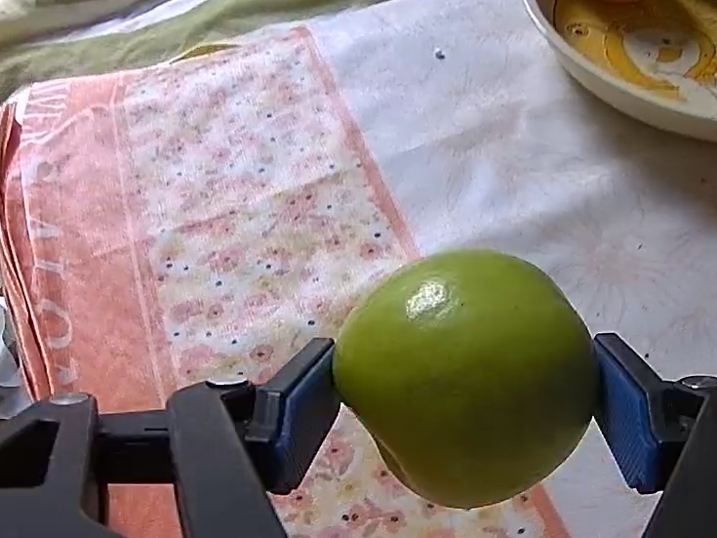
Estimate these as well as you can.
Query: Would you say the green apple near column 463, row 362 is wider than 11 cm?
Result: No
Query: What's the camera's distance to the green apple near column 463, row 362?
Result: About 12.1 cm
